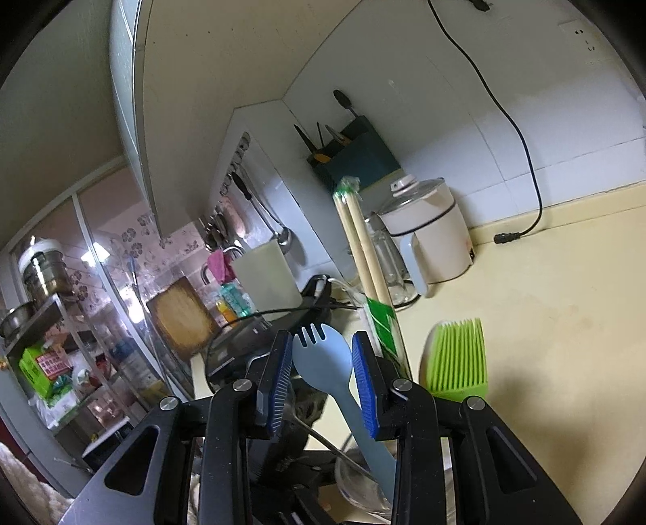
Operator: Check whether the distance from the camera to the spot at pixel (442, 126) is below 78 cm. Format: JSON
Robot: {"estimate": true}
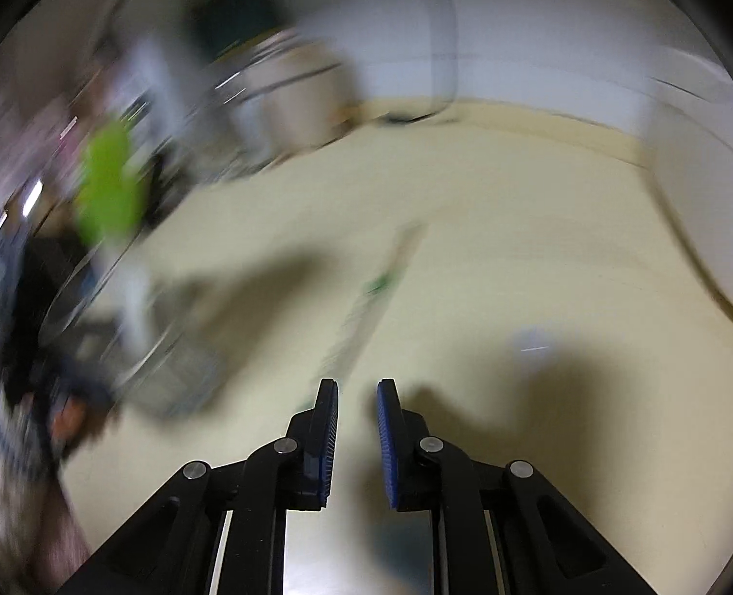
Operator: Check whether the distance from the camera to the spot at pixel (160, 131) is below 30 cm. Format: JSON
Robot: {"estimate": false}
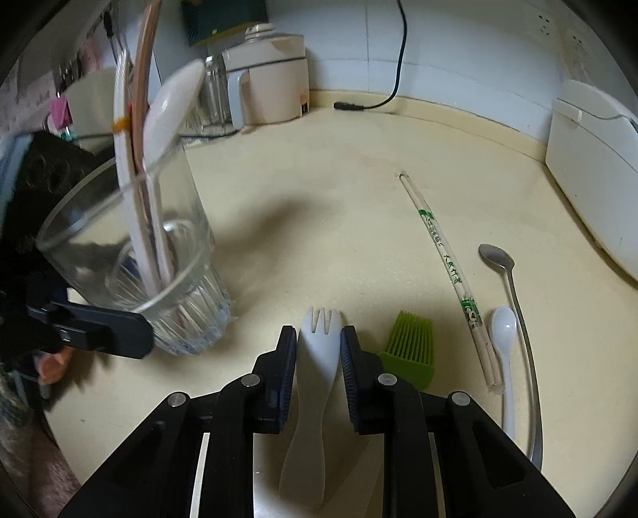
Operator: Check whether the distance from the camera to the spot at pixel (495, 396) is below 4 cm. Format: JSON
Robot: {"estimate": false}
